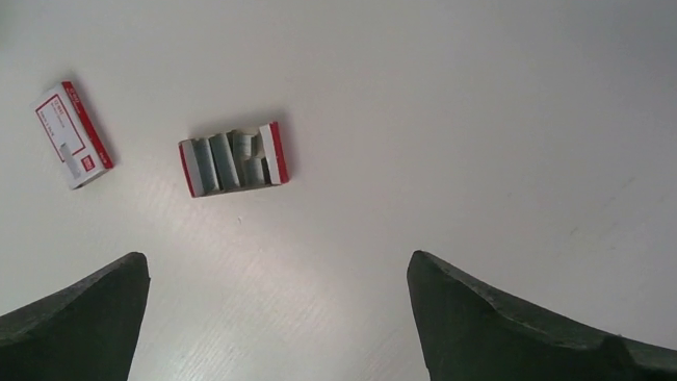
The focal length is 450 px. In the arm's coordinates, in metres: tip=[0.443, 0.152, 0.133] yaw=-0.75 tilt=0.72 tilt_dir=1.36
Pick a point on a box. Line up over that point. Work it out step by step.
Box: at (59, 109)
Going straight down, the gripper lands at: (364, 184)
Offset right in the picture ≈ -0.219 m
Offset up in the picture ≈ 0.036 m
Picture right, in the arm's axes = (cos(yaw), sin(yaw)) = (cos(-0.75), sin(-0.75)) = (0.732, -0.682)
Picture up, in the arm's axes = (-sin(yaw), cos(yaw)) = (0.682, 0.732)
Move = offset right × picture right + offset up × picture up = -0.219 × (0.732, -0.682) + 0.036 × (0.682, 0.732) = (-0.136, 0.176) m
Target = tip + move = (0.443, 0.152) + (-0.136, 0.176) = (0.307, 0.328) m
Length of the move = √((-0.136)² + 0.176²) = 0.222 m
Lined up to begin with (within 0.02 m)? 0.222 ≥ 0.02, so no
